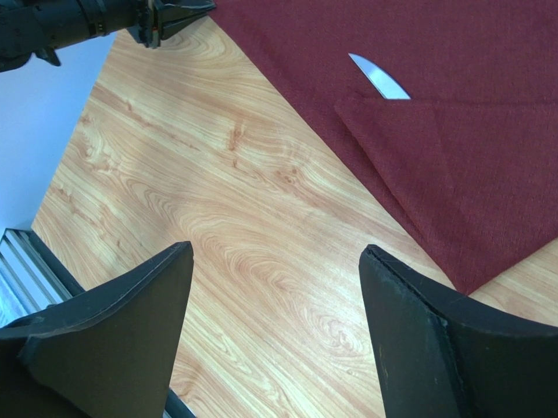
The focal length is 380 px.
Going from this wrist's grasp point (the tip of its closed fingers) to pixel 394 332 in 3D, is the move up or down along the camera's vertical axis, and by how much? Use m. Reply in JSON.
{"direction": "down", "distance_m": 0.018}

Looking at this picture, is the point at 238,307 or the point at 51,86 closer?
the point at 238,307

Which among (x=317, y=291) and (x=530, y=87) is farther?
(x=317, y=291)

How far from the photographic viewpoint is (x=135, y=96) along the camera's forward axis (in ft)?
1.777

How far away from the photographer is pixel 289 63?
40.9 centimetres

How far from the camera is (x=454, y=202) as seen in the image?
0.306 meters

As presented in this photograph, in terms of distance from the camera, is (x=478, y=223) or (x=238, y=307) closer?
(x=478, y=223)

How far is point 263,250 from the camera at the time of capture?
0.390 metres

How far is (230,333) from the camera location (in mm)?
394

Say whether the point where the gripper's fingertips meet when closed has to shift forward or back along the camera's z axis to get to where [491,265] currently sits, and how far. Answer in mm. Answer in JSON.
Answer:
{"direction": "forward", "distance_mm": 136}

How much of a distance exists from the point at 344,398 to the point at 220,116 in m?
0.330

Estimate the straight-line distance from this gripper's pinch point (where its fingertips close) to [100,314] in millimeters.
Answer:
80

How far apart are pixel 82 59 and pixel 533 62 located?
0.617 meters

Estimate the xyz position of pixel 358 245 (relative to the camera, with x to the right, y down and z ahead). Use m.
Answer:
(0.072, 0.034, 0.341)

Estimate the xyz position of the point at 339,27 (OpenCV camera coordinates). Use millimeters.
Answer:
(62, -188, 385)

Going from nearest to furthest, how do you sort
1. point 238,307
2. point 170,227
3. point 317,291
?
point 317,291 → point 238,307 → point 170,227

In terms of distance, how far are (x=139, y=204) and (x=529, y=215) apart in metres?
0.433

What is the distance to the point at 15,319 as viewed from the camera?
0.595 m

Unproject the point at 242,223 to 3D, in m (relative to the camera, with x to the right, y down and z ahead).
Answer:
(-0.040, 0.016, 0.409)

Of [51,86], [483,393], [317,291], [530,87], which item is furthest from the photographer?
[51,86]

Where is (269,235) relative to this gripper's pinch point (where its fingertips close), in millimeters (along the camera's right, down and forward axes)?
(-8, 11, 240)

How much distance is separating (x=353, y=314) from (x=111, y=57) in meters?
0.538

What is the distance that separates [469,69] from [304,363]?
0.297 m

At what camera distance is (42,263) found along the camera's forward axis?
1.933 ft

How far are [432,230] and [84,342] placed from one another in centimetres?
29.0

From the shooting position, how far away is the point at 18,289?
1.984 ft

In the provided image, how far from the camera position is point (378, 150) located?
13.45 inches
